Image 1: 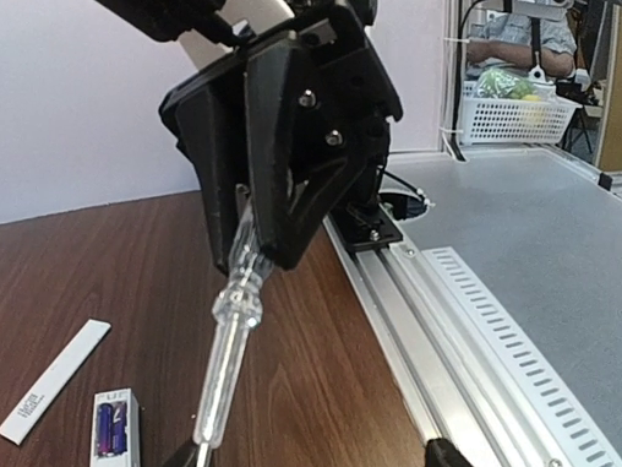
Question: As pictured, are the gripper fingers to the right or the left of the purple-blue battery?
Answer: Right

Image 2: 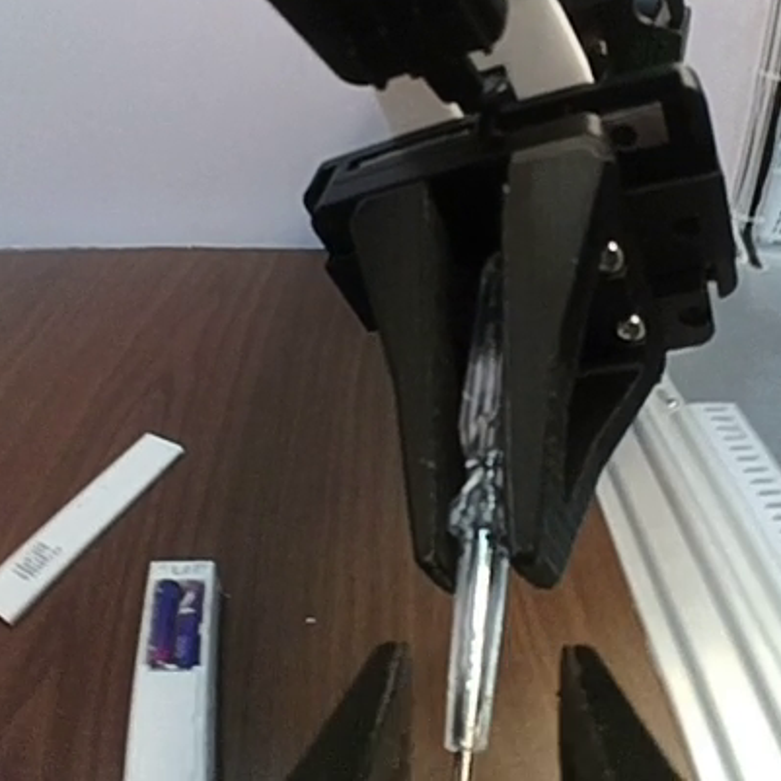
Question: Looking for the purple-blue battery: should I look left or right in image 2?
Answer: Left

